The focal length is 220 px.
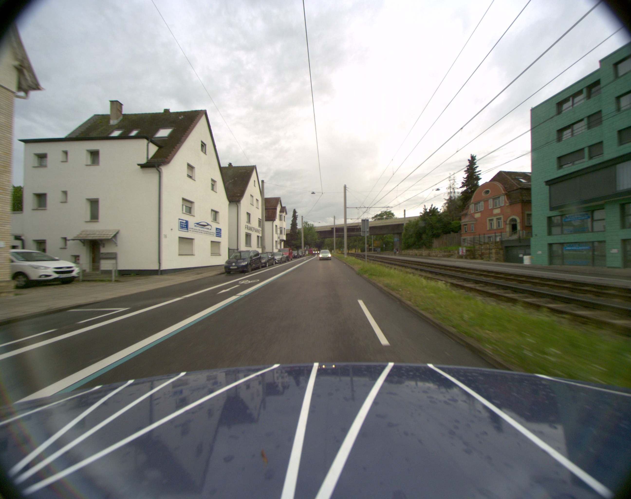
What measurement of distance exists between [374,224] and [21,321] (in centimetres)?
6970

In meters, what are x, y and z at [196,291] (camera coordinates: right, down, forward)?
(-5.39, 1.76, 9.93)

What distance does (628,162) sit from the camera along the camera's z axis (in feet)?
56.0

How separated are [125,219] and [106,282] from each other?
512 centimetres

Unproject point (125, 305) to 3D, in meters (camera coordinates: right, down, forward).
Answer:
(-6.65, 1.84, 7.69)

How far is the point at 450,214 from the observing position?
158 ft

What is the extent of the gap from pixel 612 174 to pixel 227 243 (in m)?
34.6

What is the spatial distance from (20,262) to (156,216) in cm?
615

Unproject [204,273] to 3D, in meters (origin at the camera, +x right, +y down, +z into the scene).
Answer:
(-8.36, 1.60, 16.56)

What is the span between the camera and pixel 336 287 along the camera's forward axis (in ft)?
31.8

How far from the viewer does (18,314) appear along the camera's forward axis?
6.37m

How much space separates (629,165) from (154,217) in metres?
35.5

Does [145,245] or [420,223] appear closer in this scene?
[145,245]

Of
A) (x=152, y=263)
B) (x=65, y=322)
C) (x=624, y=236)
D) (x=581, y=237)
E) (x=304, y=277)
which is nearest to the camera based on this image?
(x=65, y=322)

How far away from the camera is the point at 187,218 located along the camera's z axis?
17098 millimetres

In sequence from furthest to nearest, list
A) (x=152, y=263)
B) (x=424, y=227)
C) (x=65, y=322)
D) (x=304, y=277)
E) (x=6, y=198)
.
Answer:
1. (x=424, y=227)
2. (x=152, y=263)
3. (x=304, y=277)
4. (x=6, y=198)
5. (x=65, y=322)

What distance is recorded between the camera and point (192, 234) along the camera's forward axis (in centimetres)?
1765

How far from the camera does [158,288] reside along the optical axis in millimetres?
10913

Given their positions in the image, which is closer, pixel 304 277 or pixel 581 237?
pixel 304 277

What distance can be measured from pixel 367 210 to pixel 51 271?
2953 cm

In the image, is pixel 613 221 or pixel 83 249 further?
pixel 613 221

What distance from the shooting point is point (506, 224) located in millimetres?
33304

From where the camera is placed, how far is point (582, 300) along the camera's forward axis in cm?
701
